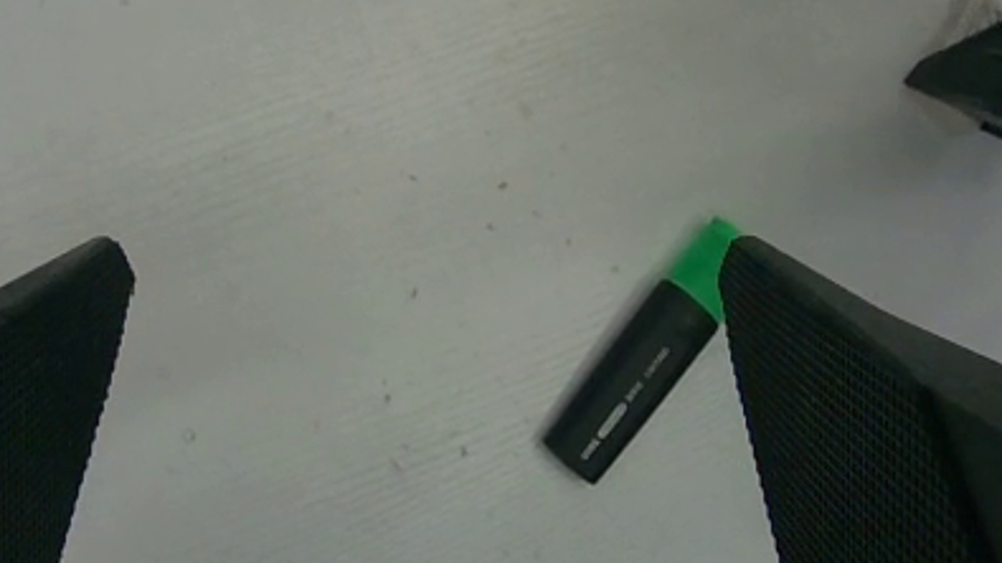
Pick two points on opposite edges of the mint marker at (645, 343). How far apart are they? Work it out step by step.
Actual span ≈ 2.5 cm
Endpoints: (625, 327), (681, 371)
Span in the image = sqrt((681 - 625)^2 + (371 - 327)^2) = 71 px
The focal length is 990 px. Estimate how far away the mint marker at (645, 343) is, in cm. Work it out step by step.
Depth = focal length * actual span / span in the image = 990 * 2.5 / 71 = 34.9 cm
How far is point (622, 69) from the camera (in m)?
0.379
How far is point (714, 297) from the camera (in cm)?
35.6
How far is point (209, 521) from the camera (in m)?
0.312
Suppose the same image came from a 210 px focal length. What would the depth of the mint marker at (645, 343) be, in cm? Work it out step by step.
Depth = focal length * actual span / span in the image = 210 * 2.5 / 71 = 7.4 cm
